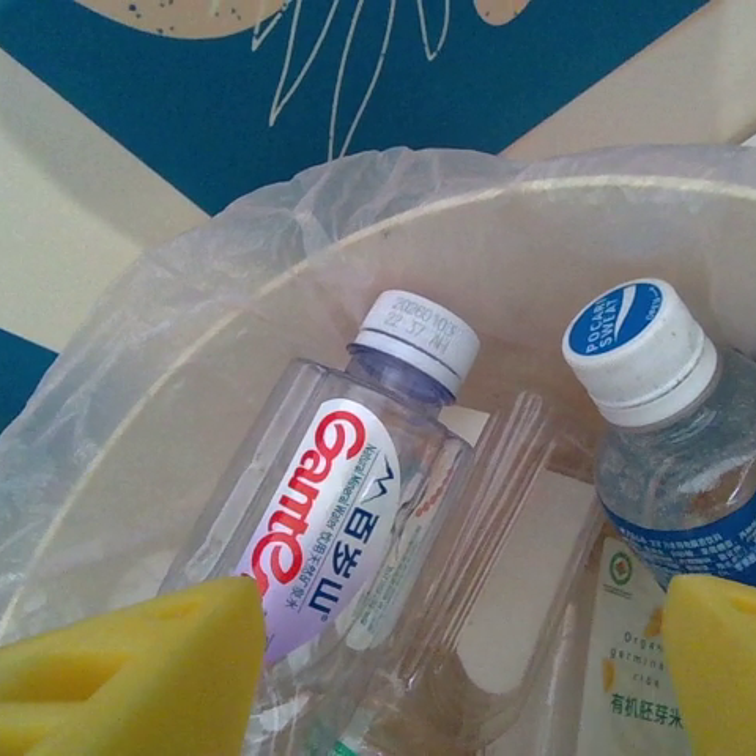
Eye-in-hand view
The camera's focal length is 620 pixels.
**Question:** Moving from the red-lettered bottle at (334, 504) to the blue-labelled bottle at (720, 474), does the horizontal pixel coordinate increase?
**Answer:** yes

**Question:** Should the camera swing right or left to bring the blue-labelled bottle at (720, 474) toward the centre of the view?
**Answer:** right

